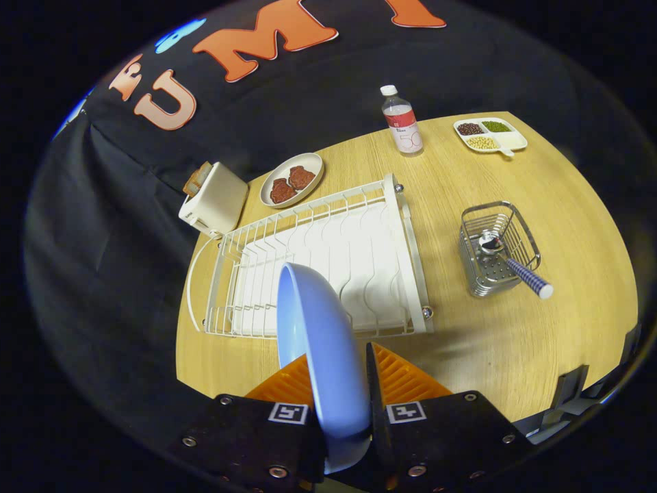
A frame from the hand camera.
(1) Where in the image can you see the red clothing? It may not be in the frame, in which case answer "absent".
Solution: absent
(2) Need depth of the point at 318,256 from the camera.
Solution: Somewhere near 39.7 cm.
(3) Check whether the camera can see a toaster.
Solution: yes
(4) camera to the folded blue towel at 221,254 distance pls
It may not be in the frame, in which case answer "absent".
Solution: absent
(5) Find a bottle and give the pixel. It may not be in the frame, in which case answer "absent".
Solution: 402,121
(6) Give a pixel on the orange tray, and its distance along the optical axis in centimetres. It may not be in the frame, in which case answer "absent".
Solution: absent
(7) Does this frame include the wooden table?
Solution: yes
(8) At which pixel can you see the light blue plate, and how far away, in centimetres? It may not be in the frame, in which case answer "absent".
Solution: 319,342, 9.2 cm
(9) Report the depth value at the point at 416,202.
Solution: Approximately 36.7 cm.
